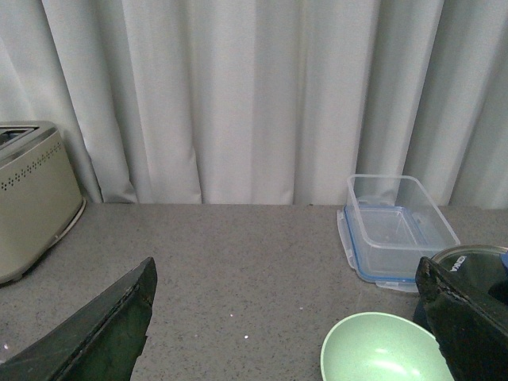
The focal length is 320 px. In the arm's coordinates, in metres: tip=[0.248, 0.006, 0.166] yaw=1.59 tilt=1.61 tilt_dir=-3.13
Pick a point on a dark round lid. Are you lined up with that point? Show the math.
Dark round lid: pixel (475, 258)
Going straight down, the gripper lands: below the picture
Offset right in the picture ≈ 0.249 m
Offset up in the picture ≈ 0.215 m
Picture right, in the arm's axes = (cos(yaw), sin(yaw)) = (cos(1.59), sin(1.59)) = (-0.019, 1.000)
Picture up, in the arm's axes = (-sin(yaw), cos(yaw)) = (-1.000, -0.019)
Move = offset right × picture right + offset up × picture up = 0.249 × (-0.019, 1.000) + 0.215 × (-1.000, -0.019) = (-0.220, 0.245) m
New position = tip + move = (0.248, 0.006) + (-0.220, 0.245) = (0.028, 0.251) m
Length of the move = √((-0.220)² + 0.245²) = 0.329 m
Lined up (within 0.02 m)? 0.329 ≥ 0.02, so no
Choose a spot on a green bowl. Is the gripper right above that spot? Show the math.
Green bowl: pixel (382, 352)
Going straight down, the gripper lands: below the picture
Offset right in the picture ≈ 0.129 m
Offset up in the picture ≈ 0.151 m
Picture right, in the arm's axes = (cos(yaw), sin(yaw)) = (cos(1.59), sin(1.59)) = (-0.019, 1.000)
Picture up, in the arm's axes = (-sin(yaw), cos(yaw)) = (-1.000, -0.019)
Move = offset right × picture right + offset up × picture up = 0.129 × (-0.019, 1.000) + 0.151 × (-1.000, -0.019) = (-0.153, 0.126) m
New position = tip + move = (0.248, 0.006) + (-0.153, 0.126) = (0.095, 0.132) m
Length of the move = √((-0.153)² + 0.126²) = 0.198 m
Lined up (within 0.02 m)? 0.198 ≥ 0.02, so no
